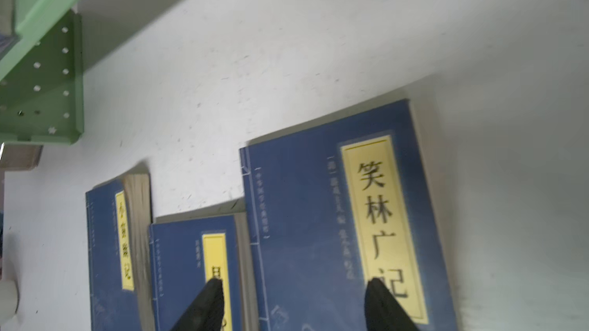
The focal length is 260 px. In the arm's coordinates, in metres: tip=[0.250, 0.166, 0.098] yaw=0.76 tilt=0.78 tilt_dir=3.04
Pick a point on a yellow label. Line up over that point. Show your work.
Yellow label: pixel (372, 176)
Spot straight below the gripper: (357, 242)
Error right in the image ≈ 0.010 m
Error up in the image ≈ 0.036 m
Image right, in the arm's axes = (cos(yaw), sin(yaw)) = (cos(0.76), sin(0.76)) = (0.725, 0.689)
Image up, in the arm's axes = (-sin(yaw), cos(yaw)) = (-0.689, 0.725)
Move = error right × image right + error up × image up = 0.010 × (0.725, 0.689) + 0.036 × (-0.689, 0.725) = (-0.018, 0.033) m
Target = tip + move = (0.250, 0.166) + (-0.018, 0.033) = (0.232, 0.199) m
Distance to move = √((-0.018)² + 0.033²) = 0.038 m
Lined up before the move (within 0.02 m)? 0.038 ≥ 0.02, so no
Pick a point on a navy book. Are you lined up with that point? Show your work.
Navy book: pixel (343, 225)
Spot straight below the gripper: (357, 242)
Error right in the image ≈ -0.009 m
Error up in the image ≈ 0.008 m
Image right, in the arm's axes = (cos(yaw), sin(yaw)) = (cos(0.76), sin(0.76)) = (0.725, 0.689)
Image up, in the arm's axes = (-sin(yaw), cos(yaw)) = (-0.689, 0.725)
Move = error right × image right + error up × image up = -0.009 × (0.725, 0.689) + 0.008 × (-0.689, 0.725) = (-0.012, 0.000) m
Target = tip + move = (0.250, 0.166) + (-0.012, 0.000) = (0.238, 0.166) m
Distance to move = √((-0.012)² + 0.000²) = 0.012 m
Lined up (within 0.02 m)? 0.012 < 0.02, so yes
